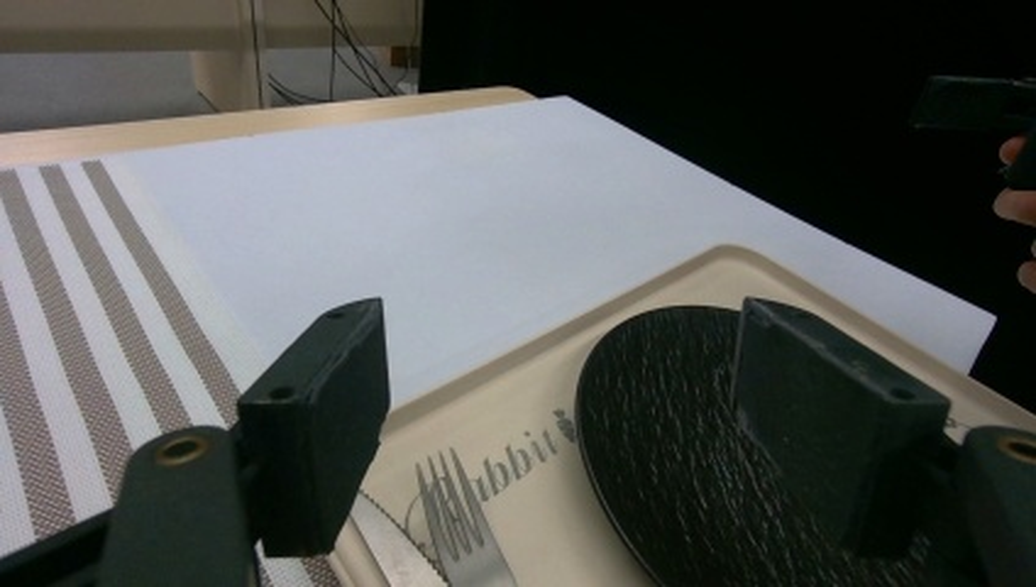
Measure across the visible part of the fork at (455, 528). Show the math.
Real span ≈ 2.3 cm
Edges: (433, 539), (484, 516)
Span in pixels = √((484 - 433)² + (539 - 516)²) = 56 px
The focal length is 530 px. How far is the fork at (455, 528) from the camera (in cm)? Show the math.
Distance from the camera = focal length · real span / span in pixels = 530 · 2.3 / 56 = 21.8 cm
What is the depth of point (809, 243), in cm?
49.6
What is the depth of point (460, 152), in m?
0.500
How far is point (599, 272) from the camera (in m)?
0.388
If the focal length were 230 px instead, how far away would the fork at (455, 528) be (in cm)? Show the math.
Distance from the camera = focal length · real span / span in pixels = 230 · 2.3 / 56 = 9.4 cm
